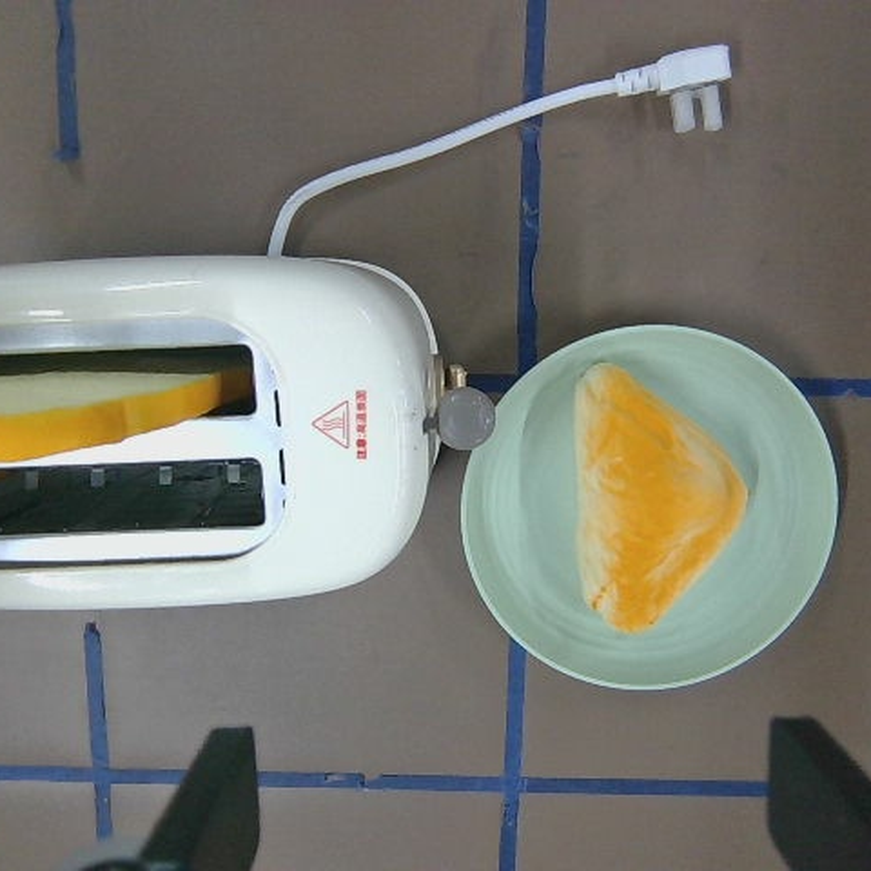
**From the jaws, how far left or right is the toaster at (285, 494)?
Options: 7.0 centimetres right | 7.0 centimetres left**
7.0 centimetres left

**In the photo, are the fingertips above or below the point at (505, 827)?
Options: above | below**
above

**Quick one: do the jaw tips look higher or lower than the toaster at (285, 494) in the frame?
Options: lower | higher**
lower

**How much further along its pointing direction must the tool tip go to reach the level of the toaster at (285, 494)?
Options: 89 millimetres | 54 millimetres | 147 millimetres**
147 millimetres

